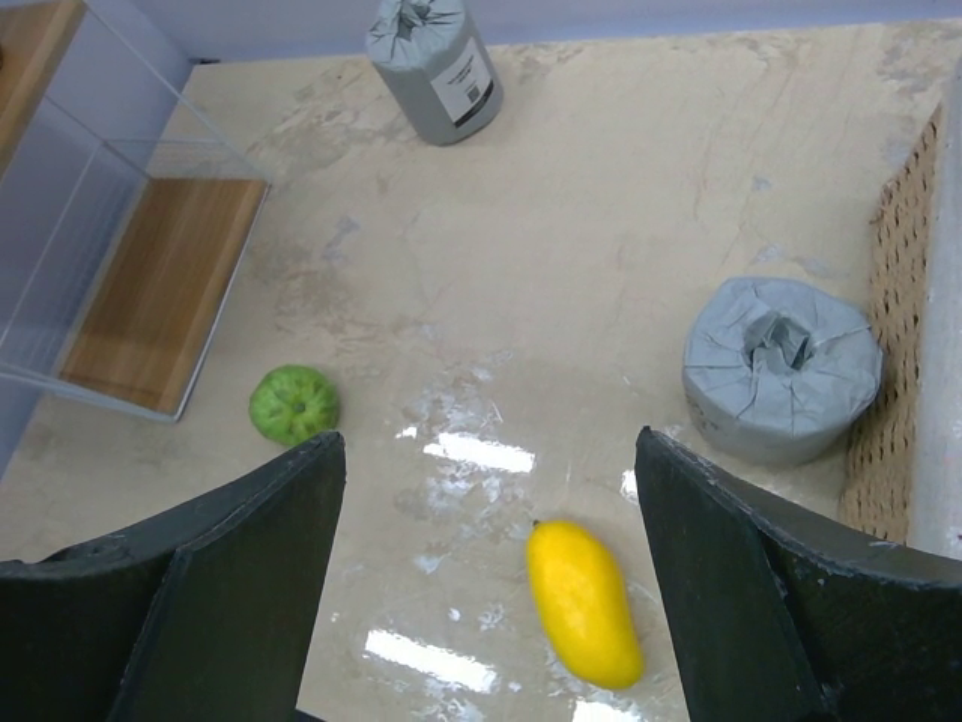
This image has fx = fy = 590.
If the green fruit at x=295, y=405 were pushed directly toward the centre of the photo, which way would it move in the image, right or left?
Right.
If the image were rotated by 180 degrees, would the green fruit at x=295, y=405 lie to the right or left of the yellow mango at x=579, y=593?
Right.
